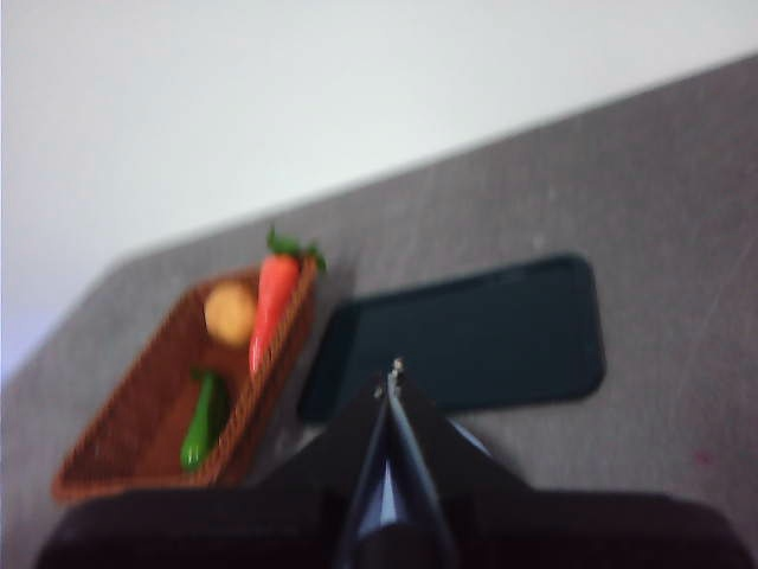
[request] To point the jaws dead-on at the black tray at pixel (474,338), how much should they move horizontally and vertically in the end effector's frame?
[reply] Right 7.4 centimetres, then down 14.1 centimetres
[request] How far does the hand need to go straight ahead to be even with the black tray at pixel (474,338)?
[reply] 31.0 centimetres
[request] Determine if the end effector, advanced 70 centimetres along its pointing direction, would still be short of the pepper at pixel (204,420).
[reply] No
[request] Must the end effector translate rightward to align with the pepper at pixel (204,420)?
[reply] No
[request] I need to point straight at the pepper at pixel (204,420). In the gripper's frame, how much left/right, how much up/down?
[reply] Left 16.5 centimetres, then down 21.6 centimetres
